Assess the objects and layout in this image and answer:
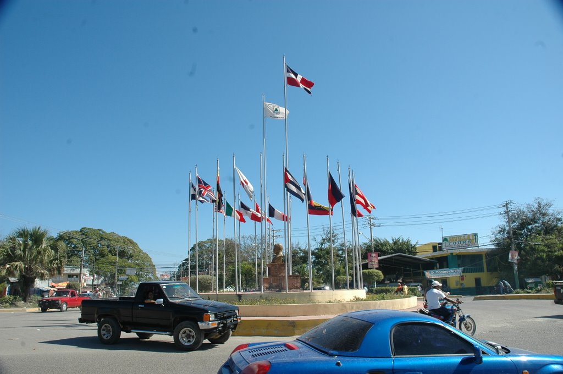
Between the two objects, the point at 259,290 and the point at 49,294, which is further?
the point at 49,294

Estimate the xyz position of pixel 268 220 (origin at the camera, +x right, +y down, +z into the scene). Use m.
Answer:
(-0.80, 2.07, 26.47)

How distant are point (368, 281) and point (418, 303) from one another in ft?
42.4

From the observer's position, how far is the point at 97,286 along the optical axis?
210 feet

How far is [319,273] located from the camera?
151ft

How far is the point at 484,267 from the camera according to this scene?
52.3 meters

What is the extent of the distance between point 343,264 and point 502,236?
21503 mm

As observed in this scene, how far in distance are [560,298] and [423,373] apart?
55.0 feet

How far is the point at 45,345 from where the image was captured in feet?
37.9

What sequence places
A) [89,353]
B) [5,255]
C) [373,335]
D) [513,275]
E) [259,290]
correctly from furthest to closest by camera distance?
[513,275] > [5,255] > [259,290] > [89,353] > [373,335]

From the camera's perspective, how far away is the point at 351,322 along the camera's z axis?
16.8ft

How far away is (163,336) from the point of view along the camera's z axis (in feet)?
44.3

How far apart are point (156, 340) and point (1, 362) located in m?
4.17

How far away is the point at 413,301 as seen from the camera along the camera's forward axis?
22.5 metres

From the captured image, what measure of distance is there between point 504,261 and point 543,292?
725 inches

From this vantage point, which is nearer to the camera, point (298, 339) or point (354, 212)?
point (298, 339)

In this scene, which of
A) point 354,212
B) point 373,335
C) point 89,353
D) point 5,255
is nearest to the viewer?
point 373,335

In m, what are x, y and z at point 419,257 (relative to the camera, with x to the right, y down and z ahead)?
(15.46, 7.90, 47.62)

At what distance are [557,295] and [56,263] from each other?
34.4 metres

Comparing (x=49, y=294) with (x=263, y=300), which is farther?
(x=49, y=294)

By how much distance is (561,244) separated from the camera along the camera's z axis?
4475cm

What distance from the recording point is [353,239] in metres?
24.2

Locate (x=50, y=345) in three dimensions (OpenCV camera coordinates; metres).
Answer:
(-6.25, 4.30, 11.54)
